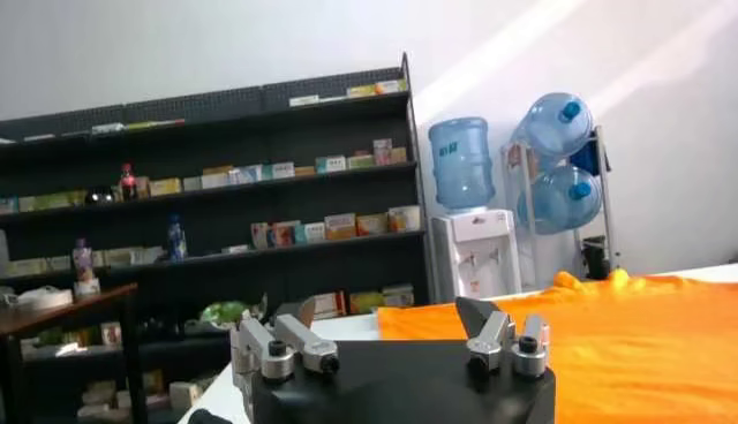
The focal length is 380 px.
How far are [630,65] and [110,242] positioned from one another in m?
2.833

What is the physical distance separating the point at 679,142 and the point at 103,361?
3190 mm

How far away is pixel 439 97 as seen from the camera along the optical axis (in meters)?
1.945

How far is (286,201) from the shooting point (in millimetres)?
1943

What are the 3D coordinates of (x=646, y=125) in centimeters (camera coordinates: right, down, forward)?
(142.7, -47.9, 194.1)

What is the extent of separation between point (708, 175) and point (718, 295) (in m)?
1.900

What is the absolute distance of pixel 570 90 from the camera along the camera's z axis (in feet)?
6.351

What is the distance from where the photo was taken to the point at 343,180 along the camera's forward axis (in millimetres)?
1918

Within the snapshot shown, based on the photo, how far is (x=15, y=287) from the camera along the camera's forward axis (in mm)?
1918

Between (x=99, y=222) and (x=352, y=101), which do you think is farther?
(x=99, y=222)

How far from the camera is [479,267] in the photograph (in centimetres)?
162.4

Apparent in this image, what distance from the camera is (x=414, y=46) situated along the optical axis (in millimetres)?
1932

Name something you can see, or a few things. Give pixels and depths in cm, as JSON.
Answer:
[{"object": "shirt", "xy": [623, 333], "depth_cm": 47.5}]

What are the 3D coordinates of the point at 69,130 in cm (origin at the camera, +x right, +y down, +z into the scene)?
(-155.5, -45.3, 195.5)

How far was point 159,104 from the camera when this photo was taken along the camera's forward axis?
193.8cm

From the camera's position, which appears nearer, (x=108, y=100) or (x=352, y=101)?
(x=352, y=101)

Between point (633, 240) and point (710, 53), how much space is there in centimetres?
101.4
